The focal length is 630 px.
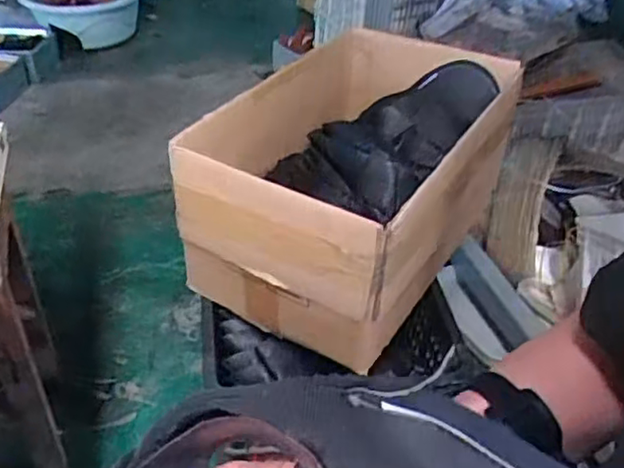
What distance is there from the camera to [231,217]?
0.78m

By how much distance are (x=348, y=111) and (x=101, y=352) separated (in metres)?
0.66

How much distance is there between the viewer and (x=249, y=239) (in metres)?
0.78

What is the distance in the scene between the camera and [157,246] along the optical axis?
148.3cm

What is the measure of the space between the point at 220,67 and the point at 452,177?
185.9 centimetres

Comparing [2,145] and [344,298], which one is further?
[2,145]

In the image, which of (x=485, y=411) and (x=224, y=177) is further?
(x=224, y=177)

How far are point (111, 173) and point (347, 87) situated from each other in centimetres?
102.3

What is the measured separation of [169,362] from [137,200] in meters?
0.65

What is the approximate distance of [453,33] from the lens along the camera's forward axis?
1.71m

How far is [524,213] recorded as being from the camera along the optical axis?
1.27m

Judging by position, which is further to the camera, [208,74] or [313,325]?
[208,74]

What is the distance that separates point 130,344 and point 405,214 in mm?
744

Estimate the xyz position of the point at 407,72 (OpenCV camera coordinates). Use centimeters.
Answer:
(16.7, -28.3, 111.1)

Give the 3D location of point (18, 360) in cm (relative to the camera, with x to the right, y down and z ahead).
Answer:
(-36.3, 15.7, 76.3)

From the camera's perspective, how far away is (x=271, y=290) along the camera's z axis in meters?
0.83

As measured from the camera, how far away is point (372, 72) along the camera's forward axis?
108.6 centimetres

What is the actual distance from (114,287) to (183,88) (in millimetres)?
1281

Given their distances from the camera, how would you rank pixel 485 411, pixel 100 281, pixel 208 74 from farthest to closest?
pixel 208 74 > pixel 100 281 > pixel 485 411

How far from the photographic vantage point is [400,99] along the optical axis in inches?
43.22

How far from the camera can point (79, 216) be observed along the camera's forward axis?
5.267 ft

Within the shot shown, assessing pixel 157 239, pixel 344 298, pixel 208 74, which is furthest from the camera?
pixel 208 74

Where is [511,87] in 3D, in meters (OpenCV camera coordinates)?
(0.297, -0.218, 0.958)
